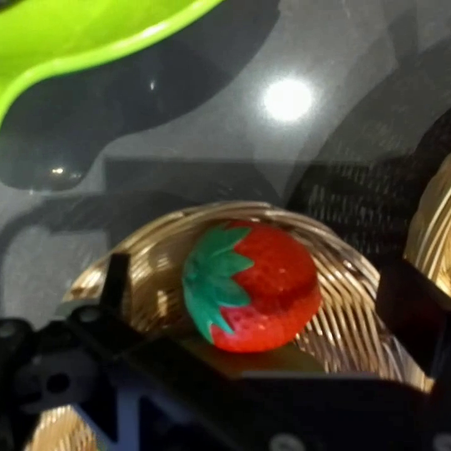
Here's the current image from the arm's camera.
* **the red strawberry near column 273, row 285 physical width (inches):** 1.8
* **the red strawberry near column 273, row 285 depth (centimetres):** 14.2
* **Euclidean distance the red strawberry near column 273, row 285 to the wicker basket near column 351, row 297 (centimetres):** 5.7
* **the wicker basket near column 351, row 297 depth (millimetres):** 182
